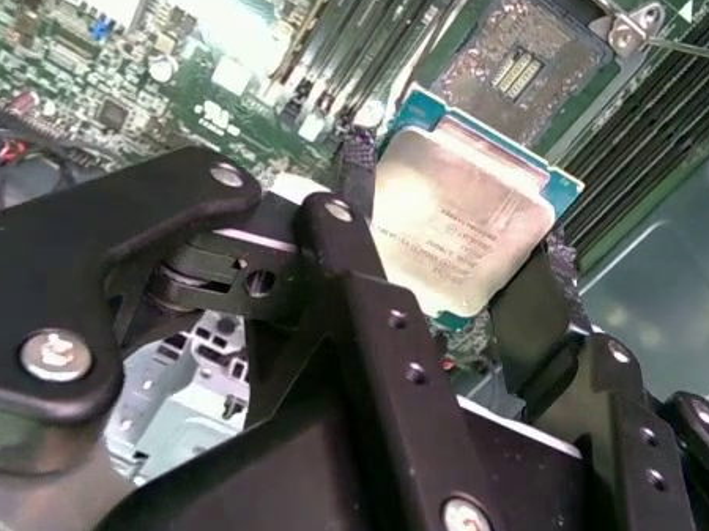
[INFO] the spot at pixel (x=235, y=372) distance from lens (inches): 10.7
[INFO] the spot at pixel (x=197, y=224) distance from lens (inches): 3.7
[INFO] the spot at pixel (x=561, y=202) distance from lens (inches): 5.6
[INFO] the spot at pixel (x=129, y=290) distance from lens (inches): 3.5
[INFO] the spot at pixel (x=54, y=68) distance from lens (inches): 10.6
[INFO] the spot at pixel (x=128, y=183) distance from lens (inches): 3.6
